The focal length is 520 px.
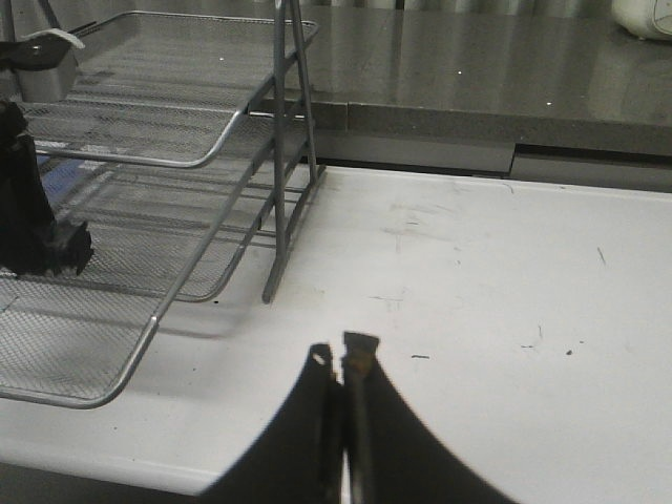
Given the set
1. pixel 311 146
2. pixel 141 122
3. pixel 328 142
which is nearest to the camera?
pixel 141 122

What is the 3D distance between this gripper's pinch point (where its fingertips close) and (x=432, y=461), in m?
0.048

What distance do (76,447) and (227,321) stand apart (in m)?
0.155

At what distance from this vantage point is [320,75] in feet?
2.539

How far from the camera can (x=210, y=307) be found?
495 millimetres

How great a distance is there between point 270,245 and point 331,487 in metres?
0.513

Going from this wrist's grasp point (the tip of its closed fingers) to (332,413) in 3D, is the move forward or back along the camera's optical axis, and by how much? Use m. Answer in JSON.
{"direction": "back", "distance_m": 0.030}

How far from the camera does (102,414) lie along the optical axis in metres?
0.394

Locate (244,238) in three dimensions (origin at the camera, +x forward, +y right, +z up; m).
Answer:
(0.462, -0.079, 0.001)

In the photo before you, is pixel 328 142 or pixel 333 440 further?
pixel 328 142

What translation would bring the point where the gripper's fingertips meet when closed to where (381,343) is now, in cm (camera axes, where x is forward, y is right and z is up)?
(34.4, 4.1, -6.1)

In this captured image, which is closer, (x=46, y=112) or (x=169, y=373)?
(x=169, y=373)

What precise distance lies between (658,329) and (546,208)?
0.214 m

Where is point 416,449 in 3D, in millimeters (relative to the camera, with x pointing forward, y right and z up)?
(72, 12, -29)

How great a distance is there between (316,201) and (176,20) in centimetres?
29.4

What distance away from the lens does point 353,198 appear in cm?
66.8

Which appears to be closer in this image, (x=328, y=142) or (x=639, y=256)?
(x=639, y=256)

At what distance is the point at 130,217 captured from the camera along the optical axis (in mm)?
602

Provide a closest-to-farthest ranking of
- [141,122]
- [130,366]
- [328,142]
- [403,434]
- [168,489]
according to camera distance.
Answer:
[403,434]
[130,366]
[168,489]
[141,122]
[328,142]

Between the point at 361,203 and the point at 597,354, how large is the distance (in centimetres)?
31.8

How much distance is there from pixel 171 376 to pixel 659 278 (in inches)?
19.28

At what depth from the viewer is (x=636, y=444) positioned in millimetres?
380

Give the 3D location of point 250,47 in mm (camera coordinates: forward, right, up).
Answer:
(660, -104, 244)

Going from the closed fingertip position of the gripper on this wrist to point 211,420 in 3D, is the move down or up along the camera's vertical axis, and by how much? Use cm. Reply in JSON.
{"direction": "down", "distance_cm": 10.4}

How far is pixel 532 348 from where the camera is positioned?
0.458 m

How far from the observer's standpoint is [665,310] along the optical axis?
50.1 centimetres

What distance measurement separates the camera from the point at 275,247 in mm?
531
